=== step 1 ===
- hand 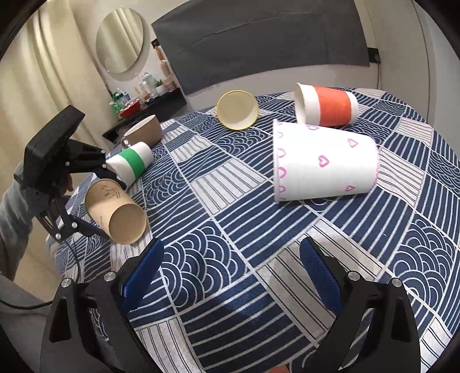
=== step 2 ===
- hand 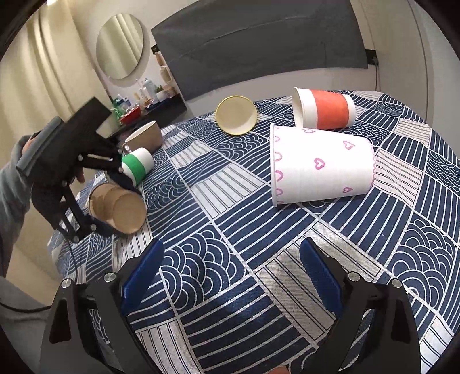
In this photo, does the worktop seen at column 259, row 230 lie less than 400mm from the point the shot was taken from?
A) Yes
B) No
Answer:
A) Yes
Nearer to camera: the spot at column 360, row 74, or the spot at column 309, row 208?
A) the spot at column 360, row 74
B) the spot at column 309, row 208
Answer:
B) the spot at column 309, row 208
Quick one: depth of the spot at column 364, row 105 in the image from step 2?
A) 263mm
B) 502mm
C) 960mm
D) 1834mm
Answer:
A) 263mm
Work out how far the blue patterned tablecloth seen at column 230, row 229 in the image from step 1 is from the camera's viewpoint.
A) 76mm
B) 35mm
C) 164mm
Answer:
C) 164mm
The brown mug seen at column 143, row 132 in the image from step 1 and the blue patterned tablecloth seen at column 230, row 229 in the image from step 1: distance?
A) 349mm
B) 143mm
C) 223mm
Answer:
A) 349mm
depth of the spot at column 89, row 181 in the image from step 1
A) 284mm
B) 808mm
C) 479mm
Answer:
C) 479mm
